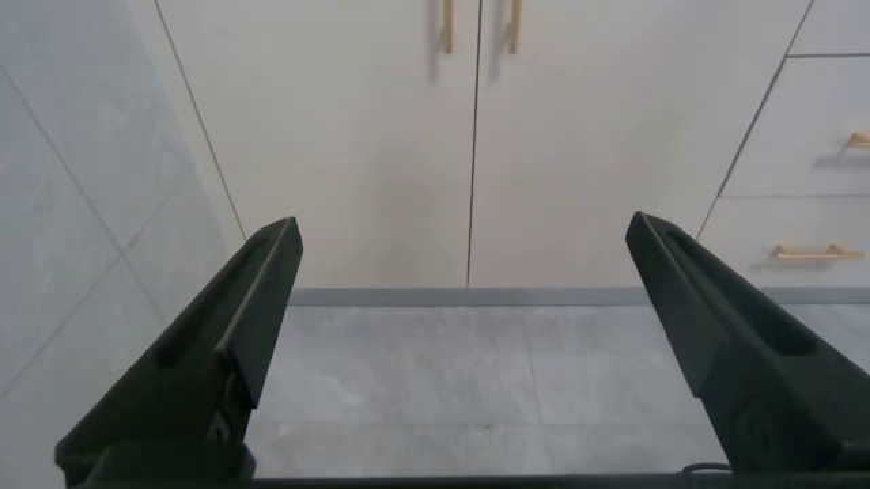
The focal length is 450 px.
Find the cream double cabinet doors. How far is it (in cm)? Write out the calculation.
Location: (407, 136)
Edge pixels: (212, 143), (740, 143)
Size in the image = 740 − 212 = 528 px
Real size ≈ 80.7 cm
Distance from the camera = focal length × real size / size in the image = 450 × 80.7 / 528 = 68.8 cm
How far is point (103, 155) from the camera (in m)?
0.517
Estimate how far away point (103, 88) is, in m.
0.516
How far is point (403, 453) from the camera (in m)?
0.767
